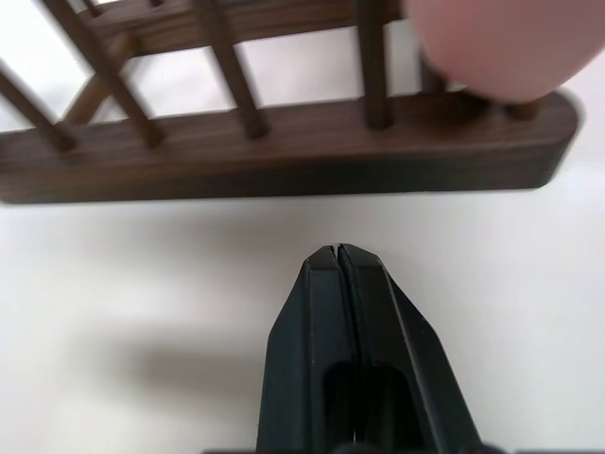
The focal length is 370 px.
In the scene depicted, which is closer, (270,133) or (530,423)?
(530,423)

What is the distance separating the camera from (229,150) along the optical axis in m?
0.112

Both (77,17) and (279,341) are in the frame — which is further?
(77,17)

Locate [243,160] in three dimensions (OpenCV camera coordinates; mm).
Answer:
(-16, -20, 110)

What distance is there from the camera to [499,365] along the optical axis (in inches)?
3.29

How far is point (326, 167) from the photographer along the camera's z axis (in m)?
0.107

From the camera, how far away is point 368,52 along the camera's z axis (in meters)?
0.086

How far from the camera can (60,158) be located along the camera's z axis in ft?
0.426

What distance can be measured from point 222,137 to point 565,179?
0.101m

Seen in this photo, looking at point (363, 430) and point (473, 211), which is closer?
point (363, 430)

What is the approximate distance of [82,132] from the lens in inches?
5.17

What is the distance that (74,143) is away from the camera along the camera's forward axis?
0.428ft

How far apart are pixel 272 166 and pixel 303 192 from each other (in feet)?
0.047

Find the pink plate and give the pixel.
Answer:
[511, 46]

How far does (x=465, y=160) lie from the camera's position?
10.1cm

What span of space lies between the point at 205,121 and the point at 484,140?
0.270 ft

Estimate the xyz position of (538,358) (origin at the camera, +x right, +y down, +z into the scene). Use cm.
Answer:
(5.4, 2.9, 8.4)

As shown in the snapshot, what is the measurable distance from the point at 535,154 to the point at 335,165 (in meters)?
0.052
